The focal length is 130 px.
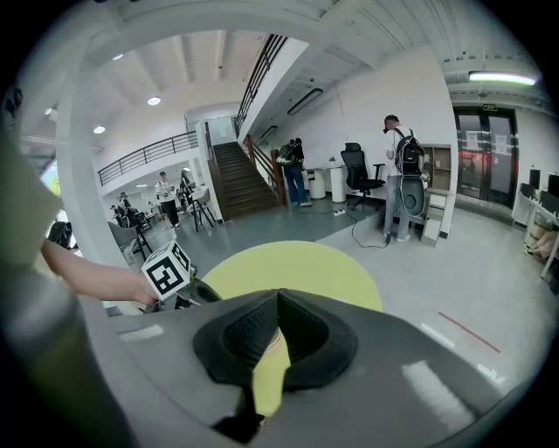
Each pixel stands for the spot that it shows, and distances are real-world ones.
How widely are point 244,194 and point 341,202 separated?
232.0 centimetres

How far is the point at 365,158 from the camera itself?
2.053 metres

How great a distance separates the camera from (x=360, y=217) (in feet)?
5.698

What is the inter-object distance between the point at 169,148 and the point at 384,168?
7.360m

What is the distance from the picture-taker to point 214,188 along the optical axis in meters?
2.397

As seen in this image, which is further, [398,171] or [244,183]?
[244,183]

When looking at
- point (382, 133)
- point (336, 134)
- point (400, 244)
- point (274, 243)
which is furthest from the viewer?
point (336, 134)

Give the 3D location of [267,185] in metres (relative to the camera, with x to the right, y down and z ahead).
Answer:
(-0.328, -1.067, 3.540)

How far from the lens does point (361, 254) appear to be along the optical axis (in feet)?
4.723

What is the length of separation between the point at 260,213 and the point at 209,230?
1.082 metres

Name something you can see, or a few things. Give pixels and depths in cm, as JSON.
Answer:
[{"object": "table", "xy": [297, 262], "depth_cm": 48.3}]

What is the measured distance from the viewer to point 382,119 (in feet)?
4.853

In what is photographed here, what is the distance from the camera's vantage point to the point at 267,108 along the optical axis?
244.2cm

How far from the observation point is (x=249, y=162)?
14.001 feet

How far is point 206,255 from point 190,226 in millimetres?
1976

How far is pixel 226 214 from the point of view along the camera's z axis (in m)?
2.642

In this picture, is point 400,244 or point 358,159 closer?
point 400,244

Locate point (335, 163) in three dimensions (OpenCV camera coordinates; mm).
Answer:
(1264, -1384, 2685)
